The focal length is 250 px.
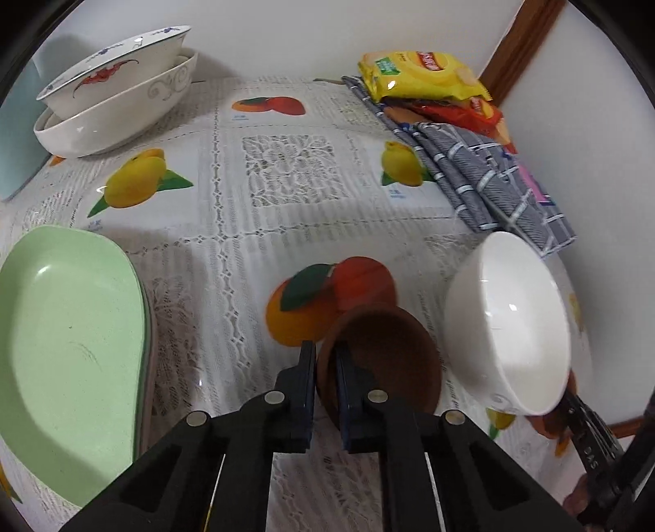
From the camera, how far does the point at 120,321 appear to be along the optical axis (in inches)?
3.82

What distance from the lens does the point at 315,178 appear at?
190 millimetres

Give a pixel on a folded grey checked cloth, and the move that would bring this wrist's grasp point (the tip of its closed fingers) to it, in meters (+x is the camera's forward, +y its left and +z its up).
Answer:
(483, 180), offset (0.055, -0.150, 0.132)

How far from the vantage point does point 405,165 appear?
0.752 ft

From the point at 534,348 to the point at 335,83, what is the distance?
429mm

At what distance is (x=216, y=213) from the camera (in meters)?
0.154

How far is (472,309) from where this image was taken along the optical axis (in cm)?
10.9

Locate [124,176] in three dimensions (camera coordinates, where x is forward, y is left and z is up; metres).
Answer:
(0.139, 0.158, 0.087)

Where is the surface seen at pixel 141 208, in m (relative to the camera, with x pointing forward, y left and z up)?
(0.138, 0.129, 0.054)

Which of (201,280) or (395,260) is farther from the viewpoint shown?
(395,260)

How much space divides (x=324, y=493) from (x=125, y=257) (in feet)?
0.510

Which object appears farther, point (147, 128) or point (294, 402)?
point (147, 128)

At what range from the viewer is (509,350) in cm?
16.2

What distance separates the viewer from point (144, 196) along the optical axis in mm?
142

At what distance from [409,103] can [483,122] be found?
0.127 metres

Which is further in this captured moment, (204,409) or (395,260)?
(395,260)

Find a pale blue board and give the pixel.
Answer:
(16, 135)

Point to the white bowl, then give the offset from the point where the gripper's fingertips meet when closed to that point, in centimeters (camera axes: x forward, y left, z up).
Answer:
[508, 327], offset (3.3, -15.2, -0.1)

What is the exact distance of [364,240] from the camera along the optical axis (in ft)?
0.574

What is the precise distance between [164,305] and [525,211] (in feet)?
0.951
